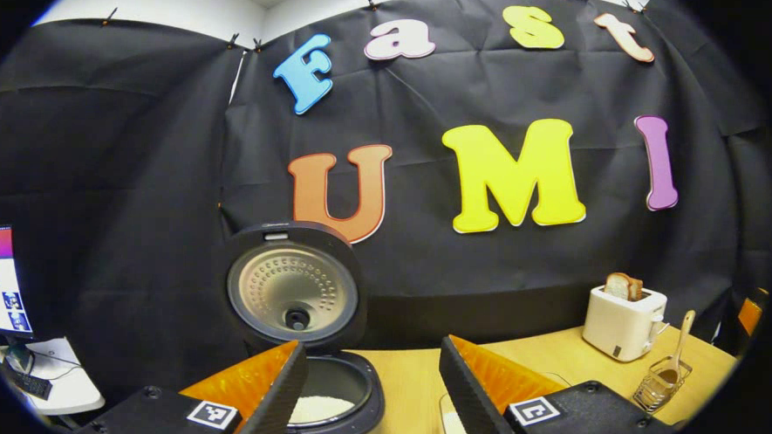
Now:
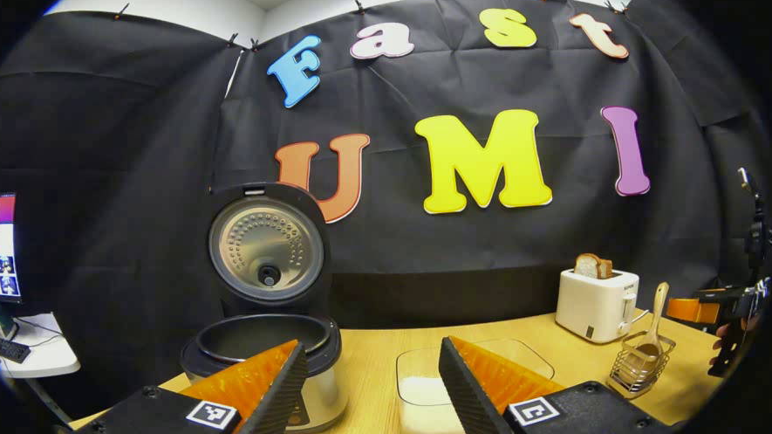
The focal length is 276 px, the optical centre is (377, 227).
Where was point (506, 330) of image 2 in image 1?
[533, 348]
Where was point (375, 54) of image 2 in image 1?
[392, 55]
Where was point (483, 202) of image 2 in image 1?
[516, 220]
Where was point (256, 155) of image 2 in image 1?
[268, 168]
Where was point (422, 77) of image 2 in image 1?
[447, 81]
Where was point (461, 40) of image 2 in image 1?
[486, 40]
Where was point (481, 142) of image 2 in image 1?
[514, 155]
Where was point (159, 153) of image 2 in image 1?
[162, 168]
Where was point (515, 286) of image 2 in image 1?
[545, 307]
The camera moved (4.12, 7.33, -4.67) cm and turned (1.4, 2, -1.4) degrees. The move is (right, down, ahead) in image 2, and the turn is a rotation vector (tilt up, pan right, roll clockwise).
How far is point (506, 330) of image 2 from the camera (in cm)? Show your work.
Same point in image 1: (533, 348)
Lens distortion: too large to triangulate
Estimated depth ≈ 57.6 cm
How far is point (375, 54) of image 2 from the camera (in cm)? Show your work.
Same point in image 1: (392, 55)
Lens distortion: too large to triangulate
Estimated depth ≈ 75.9 cm
